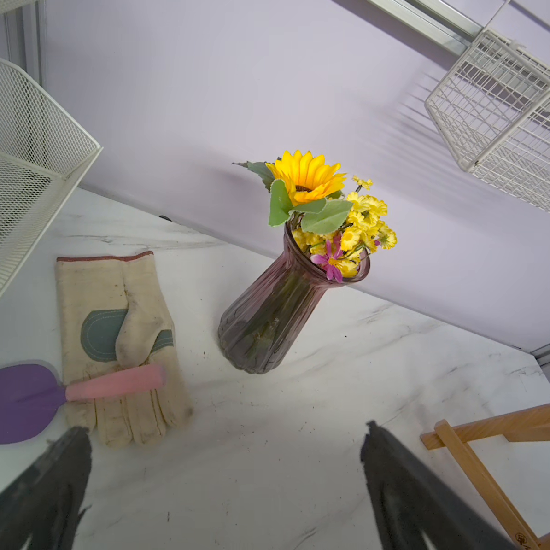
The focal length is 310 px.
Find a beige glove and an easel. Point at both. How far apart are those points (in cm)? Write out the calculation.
Beige glove: pixel (115, 318), depth ≈ 40.3 cm
Easel: pixel (529, 424), depth ≈ 41.0 cm
Offset in the image plane ≈ 56.1 cm
Depth offset = 41.0 − 40.3 = 0.7 cm
Total distance = √(offset in the image plane² + depth offset²) = √(56.1² + 0.7²) = 56.1 cm
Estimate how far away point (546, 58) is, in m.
0.367
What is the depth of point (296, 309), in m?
0.352
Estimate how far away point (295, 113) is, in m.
0.449
